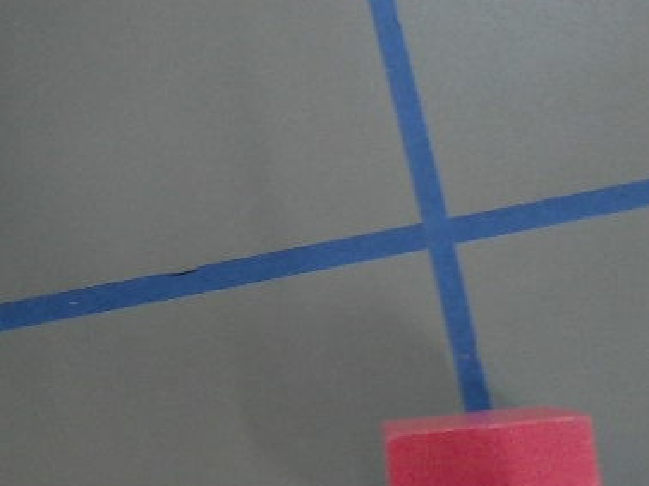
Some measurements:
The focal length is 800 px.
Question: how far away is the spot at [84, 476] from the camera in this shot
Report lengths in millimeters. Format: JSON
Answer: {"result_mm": 287}

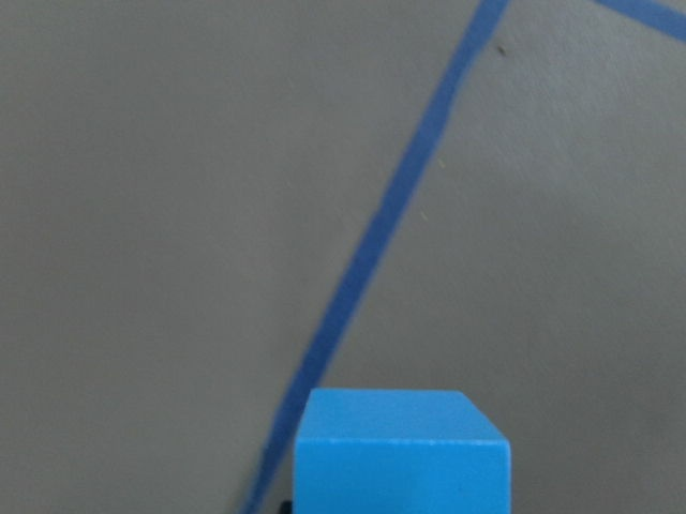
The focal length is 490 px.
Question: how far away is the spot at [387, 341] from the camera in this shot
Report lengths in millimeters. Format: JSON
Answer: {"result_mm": 198}

